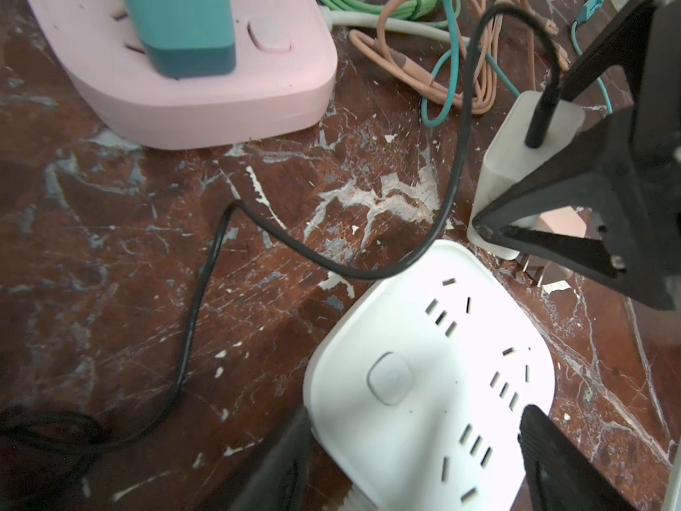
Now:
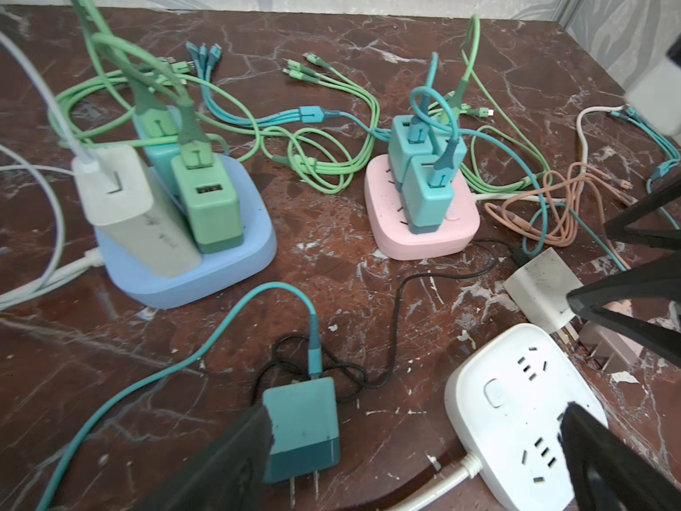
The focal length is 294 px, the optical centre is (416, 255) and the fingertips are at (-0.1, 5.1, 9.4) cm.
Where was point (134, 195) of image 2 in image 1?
out of view
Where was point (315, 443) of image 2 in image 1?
out of view
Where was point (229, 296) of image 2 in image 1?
out of view
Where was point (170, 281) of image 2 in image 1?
out of view
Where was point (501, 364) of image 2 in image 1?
[399, 321]
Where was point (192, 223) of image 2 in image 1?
out of view
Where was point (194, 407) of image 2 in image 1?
out of view
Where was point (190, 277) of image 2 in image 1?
out of view
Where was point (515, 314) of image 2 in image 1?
[417, 225]
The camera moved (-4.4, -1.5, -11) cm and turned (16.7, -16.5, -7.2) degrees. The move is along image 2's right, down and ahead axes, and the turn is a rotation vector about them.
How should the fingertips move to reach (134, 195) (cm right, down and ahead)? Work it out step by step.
In image 1: out of view, so can't triangulate
Estimated depth: about 14.3 cm
Right of the camera: about -13.8 cm
Down from the camera: about -2.7 cm
Offset = (right, down, depth) - fingertips = (-13.8, -2.7, 14.3) - (-0.1, 5.1, 9.4) = (-13.7, -7.8, 4.9) cm
Would the fingertips close on that exact spot? no
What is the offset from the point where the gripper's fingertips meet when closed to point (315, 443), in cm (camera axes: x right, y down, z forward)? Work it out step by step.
In image 1: out of view, so can't triangulate
Estimated depth: about 16.6 cm
Right of the camera: about -5.7 cm
Down from the camera: about 10.0 cm
Offset = (right, down, depth) - fingertips = (-5.7, 10.0, 16.6) - (-0.1, 5.1, 9.4) = (-5.6, 4.9, 7.2) cm
Would the fingertips close on that exact spot? no
